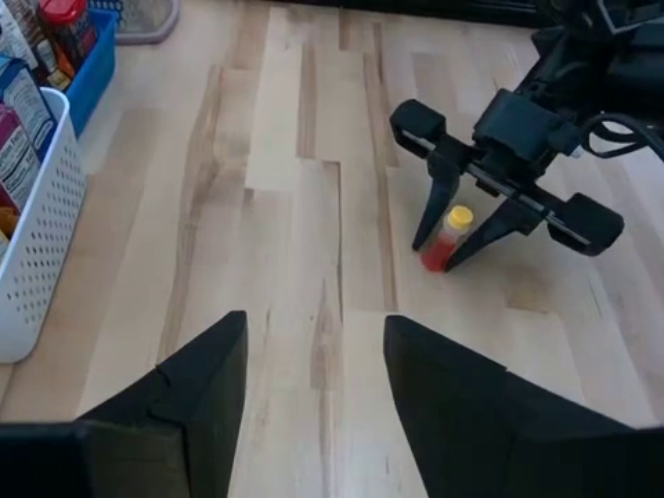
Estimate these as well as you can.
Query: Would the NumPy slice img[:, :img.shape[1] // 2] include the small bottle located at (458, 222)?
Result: no
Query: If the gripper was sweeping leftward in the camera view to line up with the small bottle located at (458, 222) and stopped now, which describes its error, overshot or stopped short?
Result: overshot
